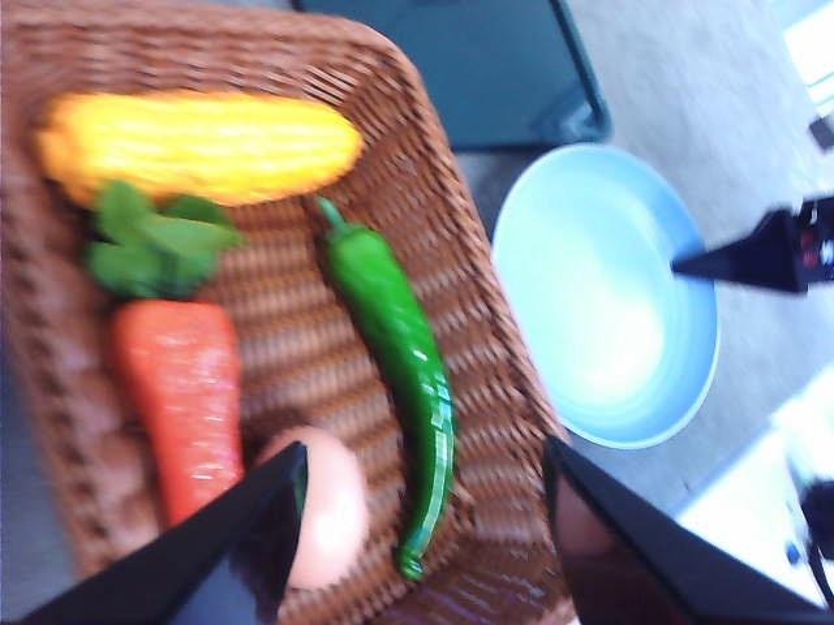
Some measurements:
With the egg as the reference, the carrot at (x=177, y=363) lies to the left in the picture.
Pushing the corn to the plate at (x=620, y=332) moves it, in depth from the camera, farther
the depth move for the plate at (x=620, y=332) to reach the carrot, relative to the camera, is closer
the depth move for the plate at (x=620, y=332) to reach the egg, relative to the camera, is closer
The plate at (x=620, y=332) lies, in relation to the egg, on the right side of it in the image.
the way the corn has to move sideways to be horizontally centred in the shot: right.
